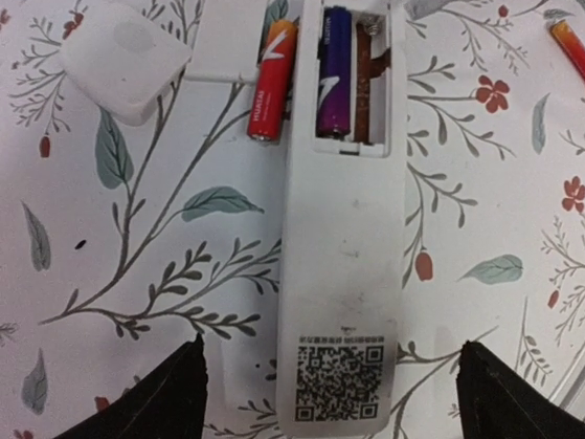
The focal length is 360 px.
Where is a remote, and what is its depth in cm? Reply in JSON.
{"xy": [340, 283], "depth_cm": 9.7}
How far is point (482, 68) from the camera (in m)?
0.14
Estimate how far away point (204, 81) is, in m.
0.12
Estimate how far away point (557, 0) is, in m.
0.16
